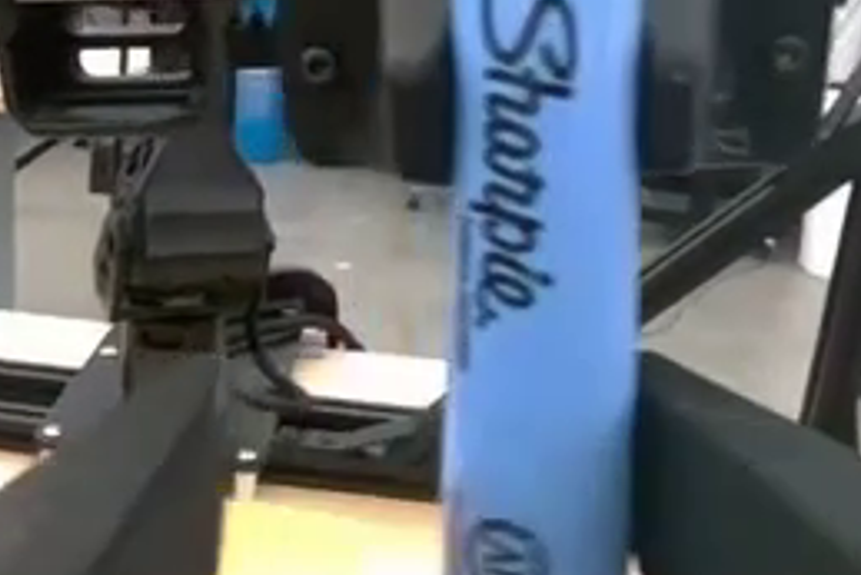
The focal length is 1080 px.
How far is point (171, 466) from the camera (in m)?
0.080
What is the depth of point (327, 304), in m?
0.778
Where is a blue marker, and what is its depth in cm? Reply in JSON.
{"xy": [540, 181], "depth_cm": 9.3}
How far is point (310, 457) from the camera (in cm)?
59.7
